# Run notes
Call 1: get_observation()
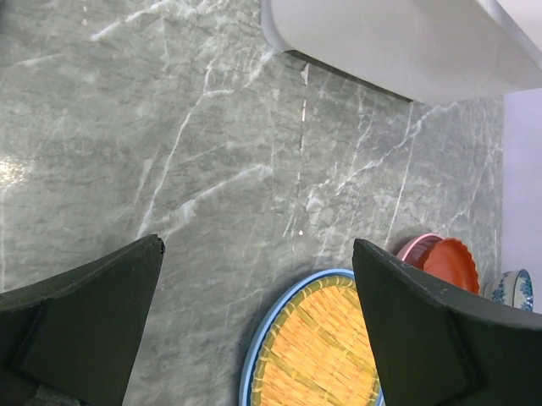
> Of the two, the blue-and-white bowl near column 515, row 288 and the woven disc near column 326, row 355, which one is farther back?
When the blue-and-white bowl near column 515, row 288 and the woven disc near column 326, row 355 are compared by camera distance, the farther is the blue-and-white bowl.
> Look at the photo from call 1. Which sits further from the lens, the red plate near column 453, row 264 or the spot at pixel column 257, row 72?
Of the spot at pixel column 257, row 72 and the red plate near column 453, row 264, the more distant from the viewpoint is the red plate near column 453, row 264.
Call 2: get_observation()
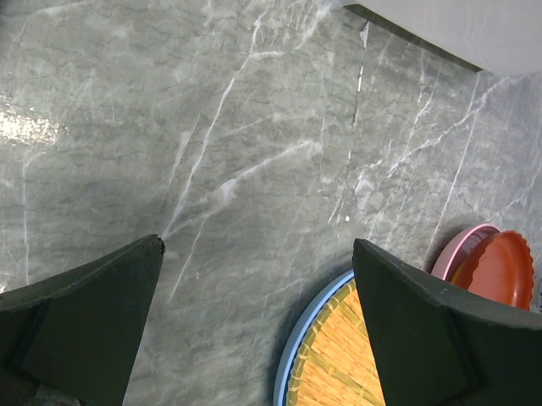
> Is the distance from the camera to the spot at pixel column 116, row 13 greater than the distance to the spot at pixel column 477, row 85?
no
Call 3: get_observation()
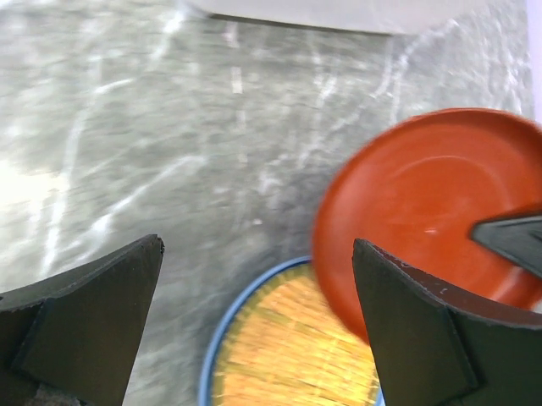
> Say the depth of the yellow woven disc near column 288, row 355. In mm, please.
The camera's distance to the yellow woven disc near column 288, row 355 comes out to 283 millimetres.
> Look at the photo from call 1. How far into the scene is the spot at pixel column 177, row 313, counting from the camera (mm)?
The distance from the camera to the spot at pixel column 177, row 313 is 247 millimetres.
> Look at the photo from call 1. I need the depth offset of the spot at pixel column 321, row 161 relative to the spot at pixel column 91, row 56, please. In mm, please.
The spot at pixel column 321, row 161 sits deeper in the scene than the spot at pixel column 91, row 56, by 135 millimetres.
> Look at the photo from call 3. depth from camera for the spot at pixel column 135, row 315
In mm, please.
The range from the camera to the spot at pixel column 135, row 315 is 121 millimetres.
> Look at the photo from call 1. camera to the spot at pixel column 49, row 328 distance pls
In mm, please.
The range from the camera to the spot at pixel column 49, row 328 is 74 millimetres.
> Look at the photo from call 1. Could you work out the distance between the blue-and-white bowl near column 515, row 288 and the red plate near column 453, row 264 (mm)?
The straight-line distance between the blue-and-white bowl near column 515, row 288 and the red plate near column 453, row 264 is 211 millimetres.
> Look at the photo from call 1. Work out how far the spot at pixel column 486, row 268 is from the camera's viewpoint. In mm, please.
Looking through the camera, the spot at pixel column 486, row 268 is about 635 millimetres away.
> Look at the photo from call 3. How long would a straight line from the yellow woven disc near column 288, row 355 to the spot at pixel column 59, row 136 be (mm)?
Measured in 3D, the distance from the yellow woven disc near column 288, row 355 to the spot at pixel column 59, row 136 is 242 millimetres.
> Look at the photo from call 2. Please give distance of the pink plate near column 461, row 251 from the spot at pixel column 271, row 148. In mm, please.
The pink plate near column 461, row 251 and the spot at pixel column 271, row 148 are 256 millimetres apart.
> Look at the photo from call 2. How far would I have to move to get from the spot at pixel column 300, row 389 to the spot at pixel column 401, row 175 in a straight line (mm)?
A straight line from the spot at pixel column 300, row 389 to the spot at pixel column 401, row 175 would be 220 millimetres long.
